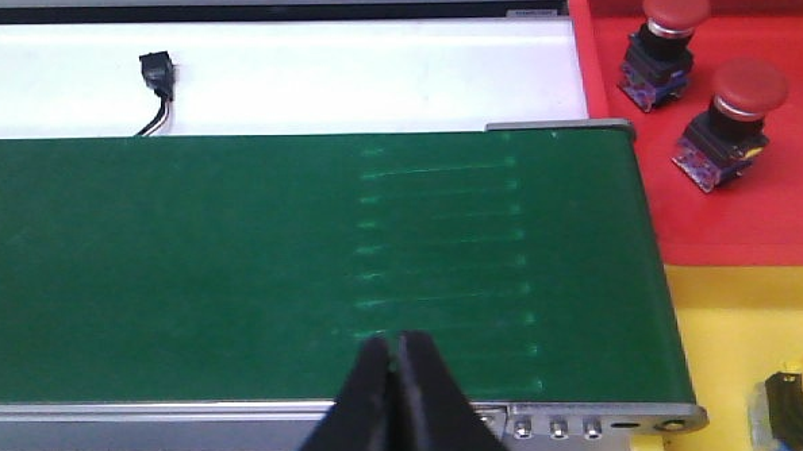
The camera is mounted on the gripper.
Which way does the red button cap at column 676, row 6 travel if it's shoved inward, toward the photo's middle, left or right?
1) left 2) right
1
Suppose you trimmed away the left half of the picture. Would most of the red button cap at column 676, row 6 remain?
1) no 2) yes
2
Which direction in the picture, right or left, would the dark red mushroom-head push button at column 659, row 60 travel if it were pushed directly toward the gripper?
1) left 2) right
1
